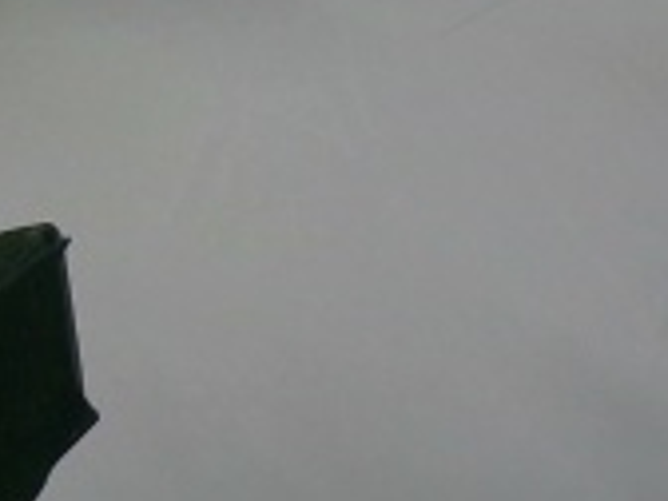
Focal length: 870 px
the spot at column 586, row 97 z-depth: 0.255 metres.
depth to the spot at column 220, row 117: 0.249 metres.
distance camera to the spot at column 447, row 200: 0.223 metres.
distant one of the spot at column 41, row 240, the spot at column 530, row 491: The spot at column 530, row 491.
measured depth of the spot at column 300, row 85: 0.260 metres.
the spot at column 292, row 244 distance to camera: 0.212 metres.
